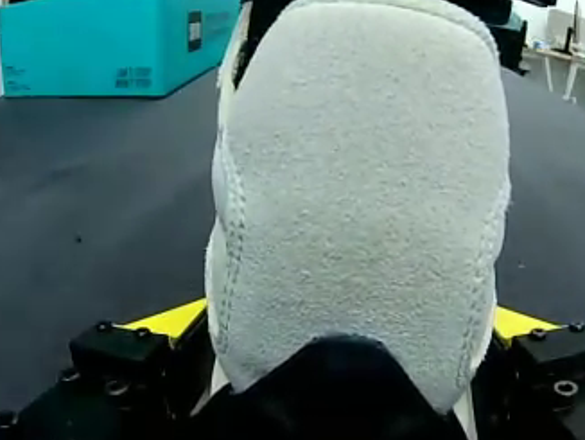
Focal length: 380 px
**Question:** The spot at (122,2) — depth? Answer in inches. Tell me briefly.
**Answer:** From the viewpoint of this photo, the spot at (122,2) is 14 in away.

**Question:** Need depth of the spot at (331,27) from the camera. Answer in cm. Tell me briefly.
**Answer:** Looking through the camera, the spot at (331,27) is about 6 cm away.

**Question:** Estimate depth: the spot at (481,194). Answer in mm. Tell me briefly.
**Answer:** In camera coordinates, the spot at (481,194) has a depth of 63 mm.

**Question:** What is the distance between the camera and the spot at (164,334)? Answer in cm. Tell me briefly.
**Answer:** The spot at (164,334) sits 8 cm from the camera.

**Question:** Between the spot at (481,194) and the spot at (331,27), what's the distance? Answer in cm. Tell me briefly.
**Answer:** The straight-line distance between the spot at (481,194) and the spot at (331,27) is 4 cm.

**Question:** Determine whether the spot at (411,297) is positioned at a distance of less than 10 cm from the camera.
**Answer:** yes

